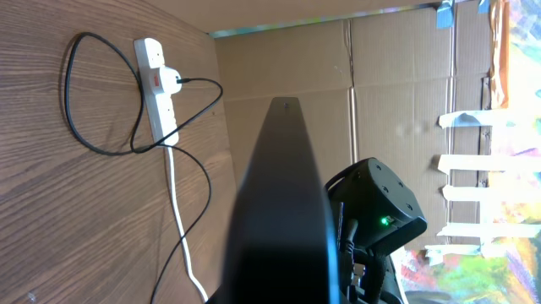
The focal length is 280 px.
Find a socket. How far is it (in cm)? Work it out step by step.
Position in the image: (156, 74)
Opposite edges: (152, 39), (170, 131)
Size in the image = sqrt((170 - 152)**2 + (131 - 39)**2) = 94 px
Physical size ~ 17.6 cm
Depth = focal length * physical size / size in the image = 280 * 17.6 / 94 = 52.4 cm
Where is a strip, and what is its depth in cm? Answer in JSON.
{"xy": [453, 161], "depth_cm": 92.7}
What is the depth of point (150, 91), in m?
0.511
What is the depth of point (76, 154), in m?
0.362
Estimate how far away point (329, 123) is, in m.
0.947
